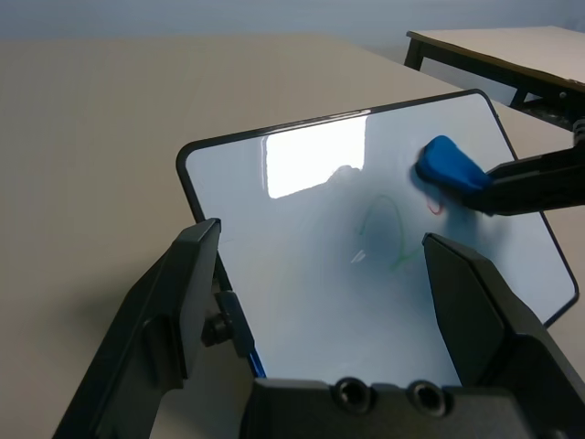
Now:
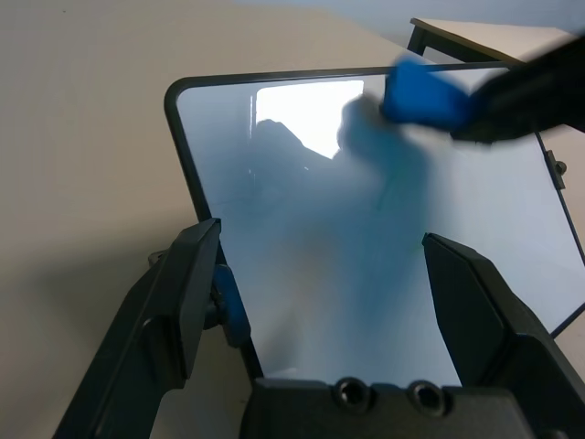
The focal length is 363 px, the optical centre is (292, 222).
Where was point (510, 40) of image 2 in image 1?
[507, 44]
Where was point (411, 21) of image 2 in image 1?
[407, 34]
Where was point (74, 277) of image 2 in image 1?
[109, 305]
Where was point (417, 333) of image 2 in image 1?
[401, 339]
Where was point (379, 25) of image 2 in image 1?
[377, 40]
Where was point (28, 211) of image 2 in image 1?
[67, 250]
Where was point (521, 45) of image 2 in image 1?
[518, 48]
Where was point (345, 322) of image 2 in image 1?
[336, 333]
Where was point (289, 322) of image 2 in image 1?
[287, 335]
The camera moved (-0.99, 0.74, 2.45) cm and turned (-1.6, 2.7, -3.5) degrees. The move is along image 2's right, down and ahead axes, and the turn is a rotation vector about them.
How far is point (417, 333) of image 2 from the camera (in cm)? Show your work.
In image 1: (401, 339)
Lens distortion: small
With the camera's turn undone = (401, 339) rotated by (1.6, -2.7, 3.5) degrees = (375, 332)
Shift in x = 375 − 417 = -42 px
Pixels from centre = 375 − 292 = 83 px
Depth = (focal length × move right − pixels from centre × move ahead) ÷ shift = (363 × (-0.99) − 83 × 2.45) ÷ (-42) = (-359.37 − 203.35) ÷ (-42) = -562.72 ÷ (-42) = 13.4 cm
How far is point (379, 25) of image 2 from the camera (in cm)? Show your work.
In image 1: (377, 40)
Lens distortion: small
With the camera's turn undone = (377, 40) rotated by (1.6, -2.7, 3.5) degrees = (371, 34)
Shift in y = 34 − 25 = 9 px, too small to triangulate
Depth ≈ 77.8 cm
